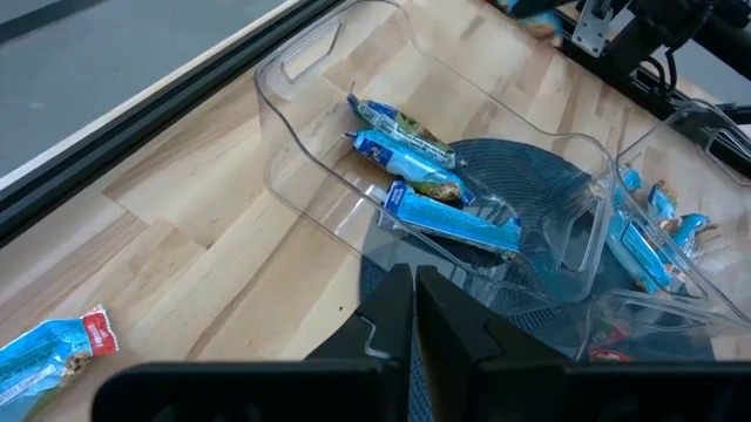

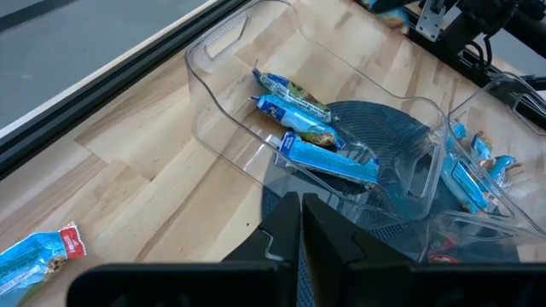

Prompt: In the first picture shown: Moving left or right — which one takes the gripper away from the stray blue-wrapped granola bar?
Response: Right

